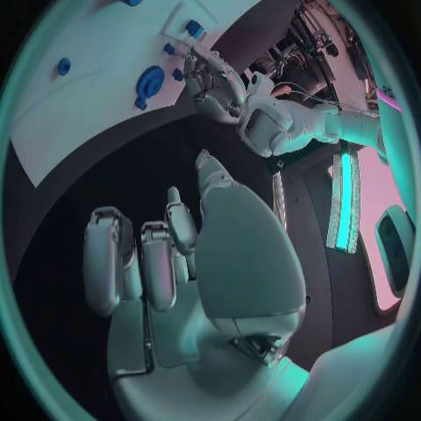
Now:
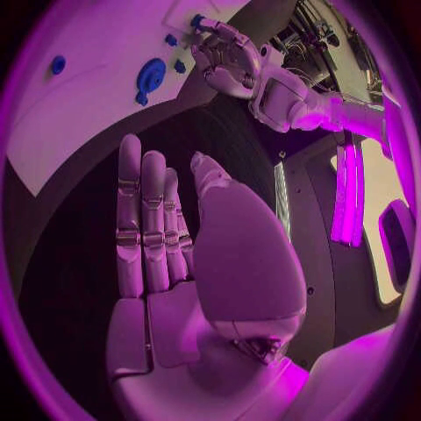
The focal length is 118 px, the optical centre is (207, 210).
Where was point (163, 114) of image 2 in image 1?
[162, 120]
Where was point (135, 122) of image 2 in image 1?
[134, 125]
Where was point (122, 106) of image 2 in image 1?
[122, 109]
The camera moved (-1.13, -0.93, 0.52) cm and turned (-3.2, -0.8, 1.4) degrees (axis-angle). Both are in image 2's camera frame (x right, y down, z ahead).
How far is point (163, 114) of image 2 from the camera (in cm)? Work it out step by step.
Match in image 1: (162, 120)
Lens distortion: too large to triangulate
Estimated depth ≈ 34.4 cm
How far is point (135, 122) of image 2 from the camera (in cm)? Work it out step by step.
Match in image 1: (134, 125)
Lens distortion: too large to triangulate
Estimated depth ≈ 24.3 cm
